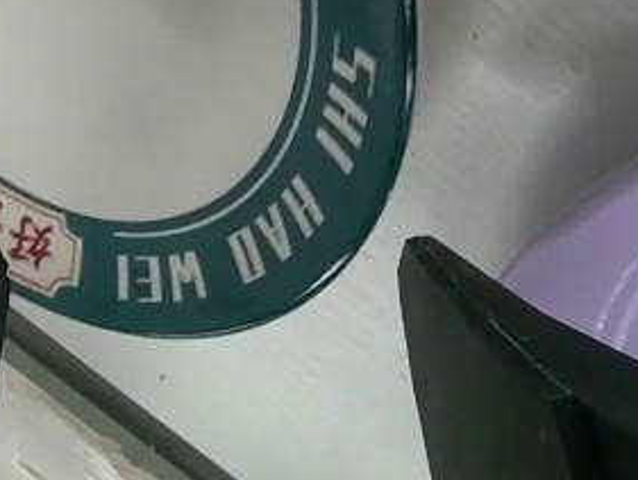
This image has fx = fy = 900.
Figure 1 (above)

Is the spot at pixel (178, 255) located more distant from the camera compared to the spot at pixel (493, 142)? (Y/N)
Y
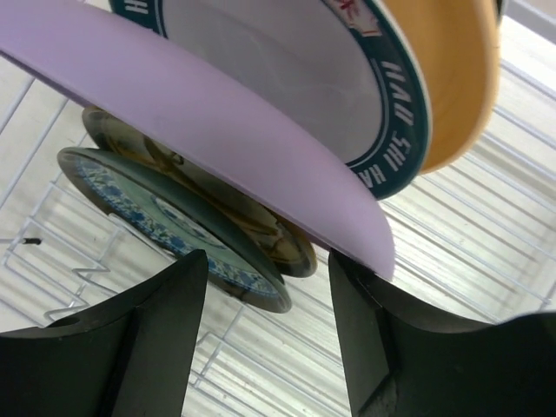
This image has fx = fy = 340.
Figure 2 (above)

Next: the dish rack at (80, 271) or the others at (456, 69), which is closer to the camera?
others
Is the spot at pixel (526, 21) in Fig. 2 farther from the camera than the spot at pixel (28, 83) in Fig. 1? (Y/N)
Y
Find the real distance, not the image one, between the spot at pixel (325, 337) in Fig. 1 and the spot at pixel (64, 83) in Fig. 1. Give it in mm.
93
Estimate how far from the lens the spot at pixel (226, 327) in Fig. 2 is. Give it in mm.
274
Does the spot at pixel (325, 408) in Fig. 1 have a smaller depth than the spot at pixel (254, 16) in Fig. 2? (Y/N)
N
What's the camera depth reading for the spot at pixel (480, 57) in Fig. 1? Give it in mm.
168
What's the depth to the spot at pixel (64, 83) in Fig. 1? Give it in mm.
203
